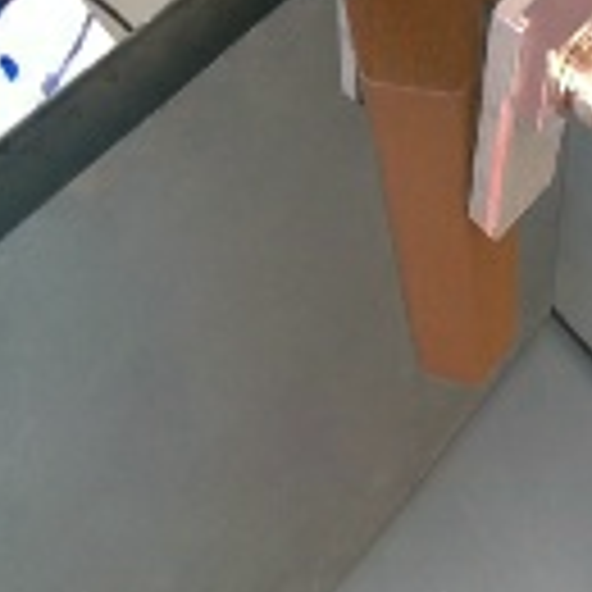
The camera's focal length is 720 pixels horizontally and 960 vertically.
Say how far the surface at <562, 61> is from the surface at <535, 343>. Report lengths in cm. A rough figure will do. About 35 centimetres.
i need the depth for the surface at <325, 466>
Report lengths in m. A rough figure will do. Around 0.38 metres.
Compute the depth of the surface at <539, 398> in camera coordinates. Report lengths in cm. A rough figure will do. Looks like 42 centimetres.
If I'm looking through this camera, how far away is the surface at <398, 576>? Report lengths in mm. I'd estimate 396 millimetres.
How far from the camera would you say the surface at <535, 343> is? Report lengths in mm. Roughly 436 millimetres.
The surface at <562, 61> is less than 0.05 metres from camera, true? No.
